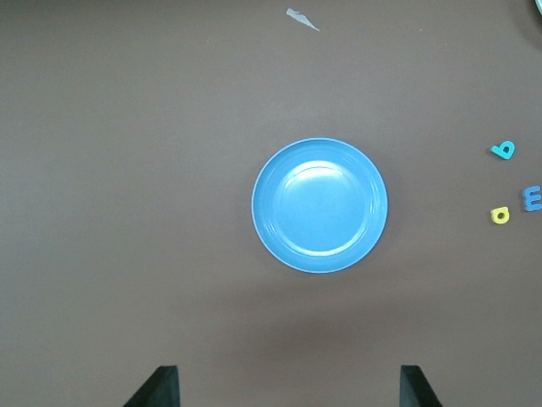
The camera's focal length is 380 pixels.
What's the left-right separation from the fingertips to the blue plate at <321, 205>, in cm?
2.0 cm right
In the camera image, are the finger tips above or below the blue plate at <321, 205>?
below
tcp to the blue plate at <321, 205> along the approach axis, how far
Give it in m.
about 0.409 m
